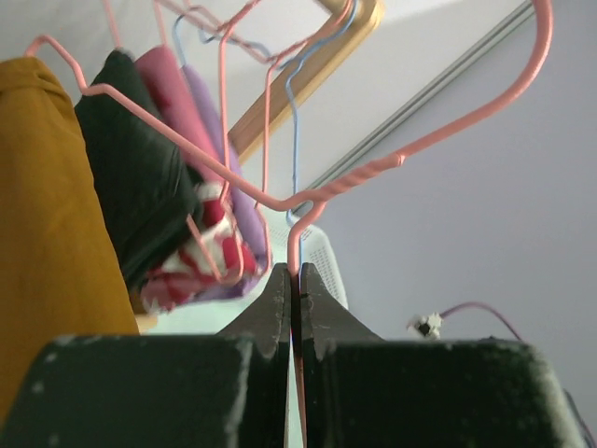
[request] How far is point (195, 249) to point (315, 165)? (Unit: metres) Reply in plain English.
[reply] It comes to 0.770 m.
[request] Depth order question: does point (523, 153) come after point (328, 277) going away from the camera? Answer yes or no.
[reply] No
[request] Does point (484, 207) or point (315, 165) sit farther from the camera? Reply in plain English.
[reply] Point (315, 165) is farther.
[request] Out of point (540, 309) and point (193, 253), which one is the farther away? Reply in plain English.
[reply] Point (540, 309) sits farther back.
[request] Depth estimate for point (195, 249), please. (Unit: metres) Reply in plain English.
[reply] 0.386 m or so.
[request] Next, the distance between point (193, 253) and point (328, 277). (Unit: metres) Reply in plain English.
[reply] I get 0.643 m.
